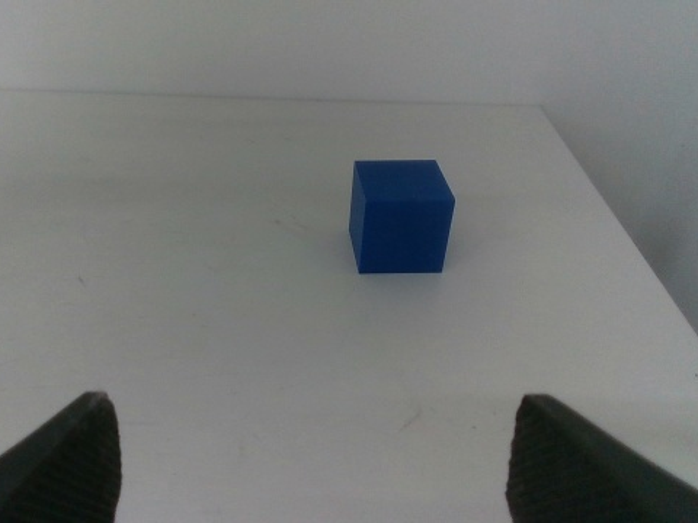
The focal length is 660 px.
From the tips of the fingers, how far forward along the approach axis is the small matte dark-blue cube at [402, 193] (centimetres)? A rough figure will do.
27 centimetres

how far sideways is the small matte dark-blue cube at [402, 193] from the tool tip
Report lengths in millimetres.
right by 61 millimetres

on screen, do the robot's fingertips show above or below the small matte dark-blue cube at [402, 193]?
below

